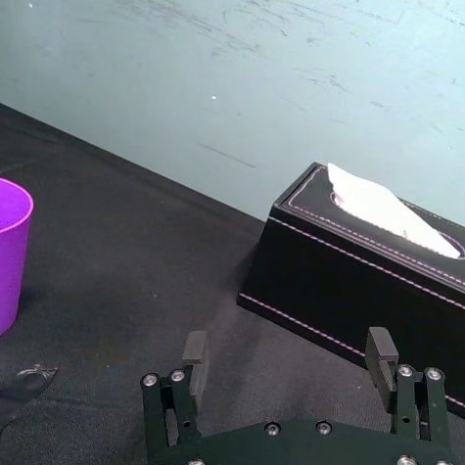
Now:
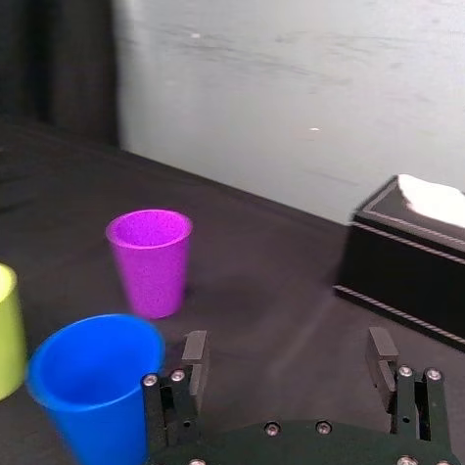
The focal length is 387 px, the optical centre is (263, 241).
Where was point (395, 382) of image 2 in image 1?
on the gripper
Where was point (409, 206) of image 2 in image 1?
[338, 203]
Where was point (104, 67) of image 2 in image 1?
out of view
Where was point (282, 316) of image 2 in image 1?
[169, 336]
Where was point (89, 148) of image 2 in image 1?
out of view
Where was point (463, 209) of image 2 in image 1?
[395, 212]
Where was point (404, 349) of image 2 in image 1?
[320, 378]
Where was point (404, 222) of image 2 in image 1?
[331, 222]
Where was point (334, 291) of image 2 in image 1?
[238, 300]
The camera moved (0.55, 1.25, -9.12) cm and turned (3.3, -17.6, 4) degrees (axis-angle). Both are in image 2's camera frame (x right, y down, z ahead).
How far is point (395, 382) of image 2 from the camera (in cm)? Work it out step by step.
Match in image 1: it moves with the camera, so can't triangulate
Depth by eye: about 15.3 cm
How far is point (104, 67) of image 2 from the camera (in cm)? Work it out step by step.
Match in image 1: out of view, so can't triangulate
Depth by eye: about 86.6 cm
